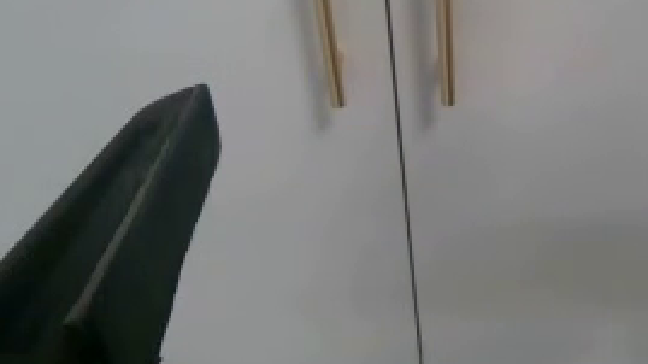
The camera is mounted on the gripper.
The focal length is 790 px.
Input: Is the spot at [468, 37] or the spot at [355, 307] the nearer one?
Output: the spot at [468, 37]
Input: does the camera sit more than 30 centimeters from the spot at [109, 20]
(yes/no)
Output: yes
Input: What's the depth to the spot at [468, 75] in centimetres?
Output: about 57.6 centimeters
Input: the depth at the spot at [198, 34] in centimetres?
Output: about 57.6 centimeters
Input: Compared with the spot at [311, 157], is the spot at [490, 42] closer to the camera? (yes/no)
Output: yes
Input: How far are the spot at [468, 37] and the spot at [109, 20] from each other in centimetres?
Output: about 25.3 centimeters
